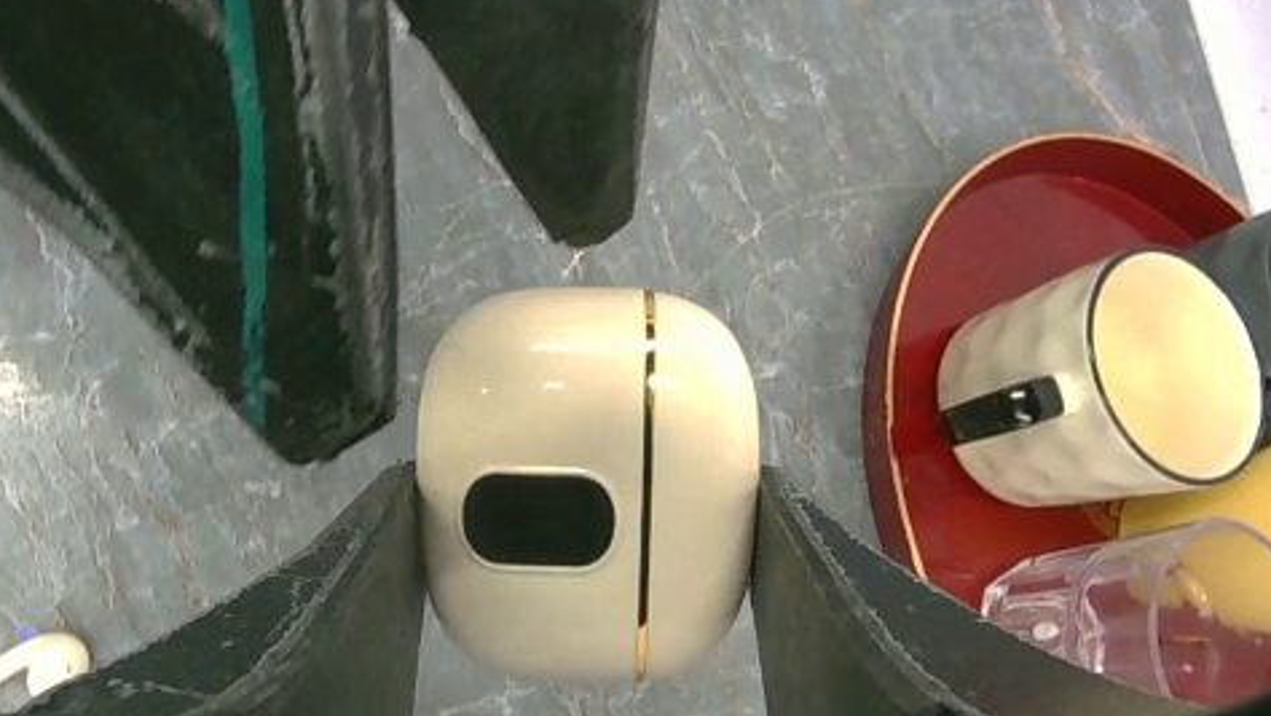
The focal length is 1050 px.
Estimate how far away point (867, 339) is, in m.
0.430
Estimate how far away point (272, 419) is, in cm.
9.3
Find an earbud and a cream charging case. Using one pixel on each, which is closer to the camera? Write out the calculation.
Earbud: at (54, 658), depth ~ 27.7 cm
Cream charging case: at (591, 419), depth ~ 12.7 cm
Depths: 12.7 < 27.7
Closer to the camera: cream charging case
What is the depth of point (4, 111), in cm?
8.5
